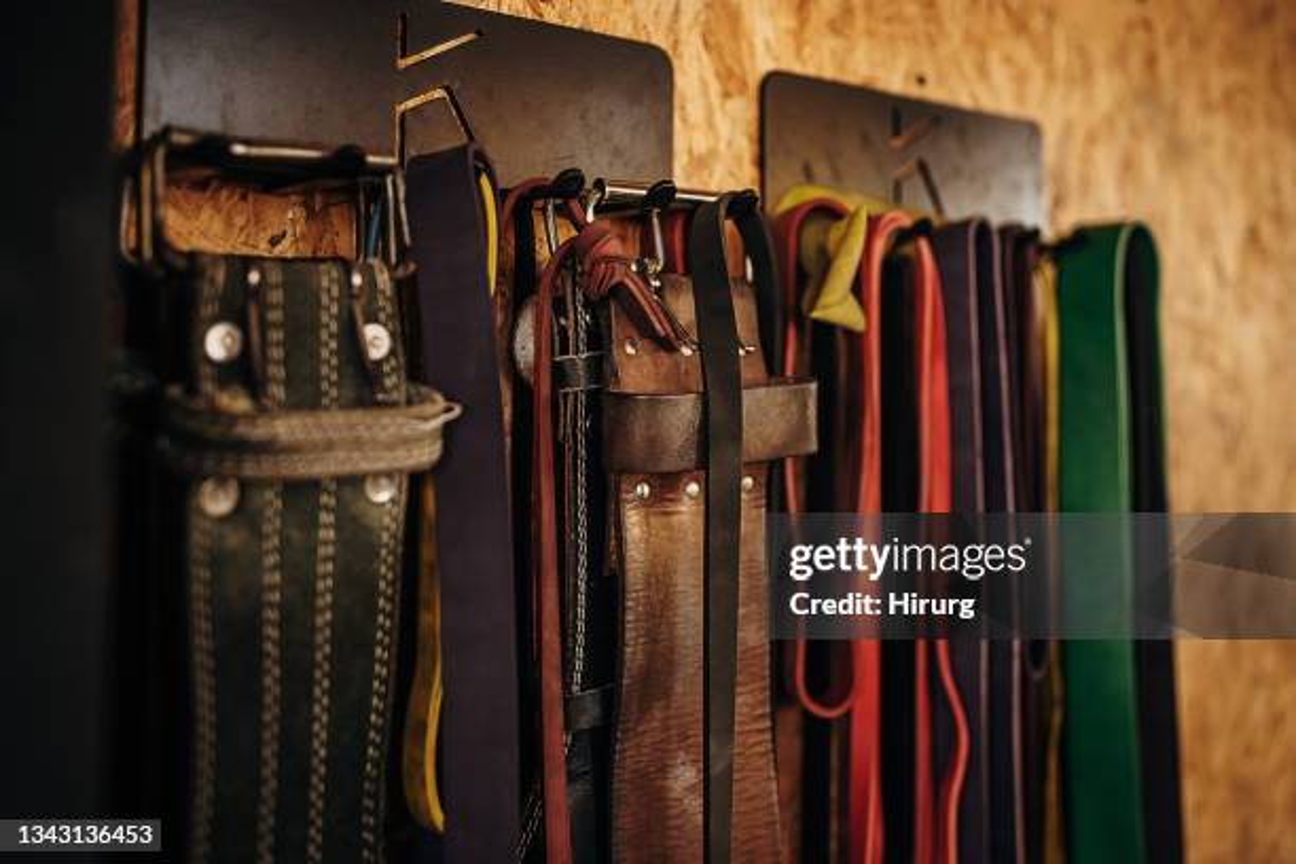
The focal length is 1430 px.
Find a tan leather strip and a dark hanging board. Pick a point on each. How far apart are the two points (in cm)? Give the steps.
Tan leather strip: at (306, 439), depth: about 61.0 cm
Dark hanging board: at (896, 145), depth: about 92.5 cm
Offset across the image: about 36.1 cm
Depth offset = 92.5 - 61.0 = 31.5 cm
Distance = sqrt(offset across the image^2 + depth offset^2) = sqrt(36.1^2 + 31.5^2) = 47.9 cm
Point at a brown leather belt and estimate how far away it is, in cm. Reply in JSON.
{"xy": [672, 538], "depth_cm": 72.0}
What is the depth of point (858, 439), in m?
0.84
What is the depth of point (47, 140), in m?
0.47
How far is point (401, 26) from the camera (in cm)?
73.5
